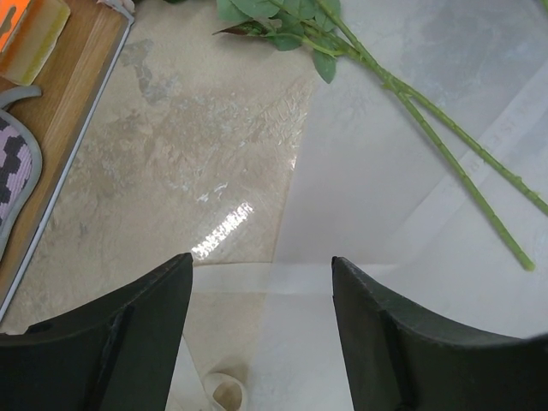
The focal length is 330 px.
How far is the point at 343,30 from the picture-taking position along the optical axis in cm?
24.7

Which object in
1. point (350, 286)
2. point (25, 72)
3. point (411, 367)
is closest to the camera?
point (411, 367)

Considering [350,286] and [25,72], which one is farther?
[25,72]

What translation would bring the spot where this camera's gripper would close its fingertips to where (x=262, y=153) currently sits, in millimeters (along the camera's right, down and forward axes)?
(-6, -68, 121)

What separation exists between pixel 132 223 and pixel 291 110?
6.36 inches

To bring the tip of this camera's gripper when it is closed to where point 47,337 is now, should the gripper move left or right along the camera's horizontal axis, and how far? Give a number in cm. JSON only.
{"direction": "left", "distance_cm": 3.5}

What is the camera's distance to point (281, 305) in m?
0.272

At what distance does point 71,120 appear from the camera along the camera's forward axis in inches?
10.45

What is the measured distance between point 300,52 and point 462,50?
125mm

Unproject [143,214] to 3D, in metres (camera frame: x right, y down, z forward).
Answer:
(-0.114, 0.005, 0.278)

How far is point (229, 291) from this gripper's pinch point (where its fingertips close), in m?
0.138

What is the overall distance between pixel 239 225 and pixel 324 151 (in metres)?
0.091

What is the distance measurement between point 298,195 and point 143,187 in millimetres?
129

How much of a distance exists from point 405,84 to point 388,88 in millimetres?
13

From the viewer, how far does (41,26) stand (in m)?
0.244

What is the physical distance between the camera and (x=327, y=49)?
254 mm

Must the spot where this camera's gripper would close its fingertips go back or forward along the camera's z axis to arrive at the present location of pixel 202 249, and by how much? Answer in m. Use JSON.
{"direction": "forward", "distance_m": 0.127}

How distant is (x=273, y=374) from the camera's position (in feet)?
0.900

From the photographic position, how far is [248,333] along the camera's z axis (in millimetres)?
275

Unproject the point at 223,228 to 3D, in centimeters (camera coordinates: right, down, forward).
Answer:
(-4.6, 1.6, 27.3)

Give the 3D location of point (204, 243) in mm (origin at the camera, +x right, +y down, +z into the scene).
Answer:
(-62, 29, 275)

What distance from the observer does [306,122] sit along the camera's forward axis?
0.265 m

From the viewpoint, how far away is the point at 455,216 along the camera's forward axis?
259 millimetres

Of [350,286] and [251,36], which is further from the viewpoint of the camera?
[251,36]

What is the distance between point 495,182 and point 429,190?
0.166 ft

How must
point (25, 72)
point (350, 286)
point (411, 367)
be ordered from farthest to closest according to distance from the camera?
point (25, 72)
point (350, 286)
point (411, 367)

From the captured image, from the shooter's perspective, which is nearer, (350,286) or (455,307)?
(350,286)
